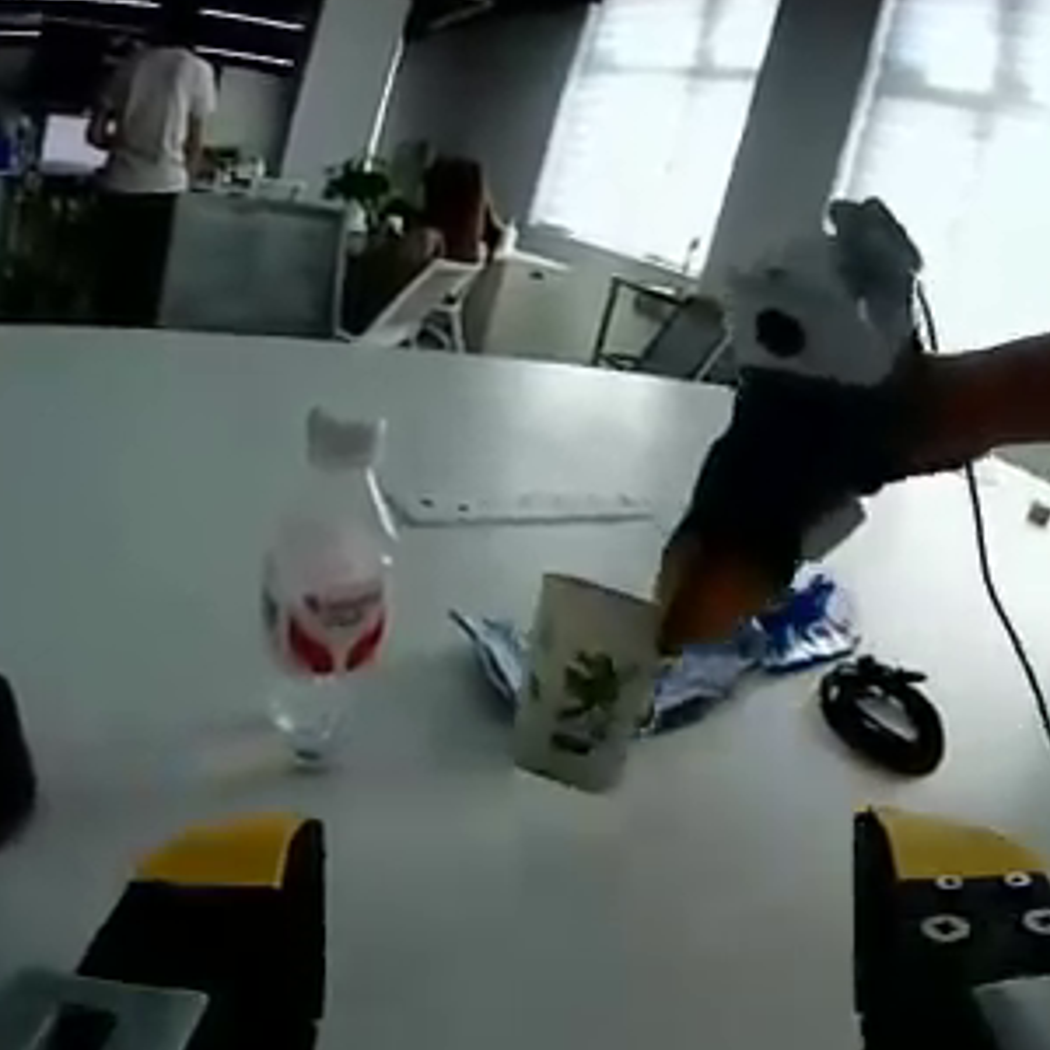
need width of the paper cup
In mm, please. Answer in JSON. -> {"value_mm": 51}
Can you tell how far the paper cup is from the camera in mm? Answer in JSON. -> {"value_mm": 296}
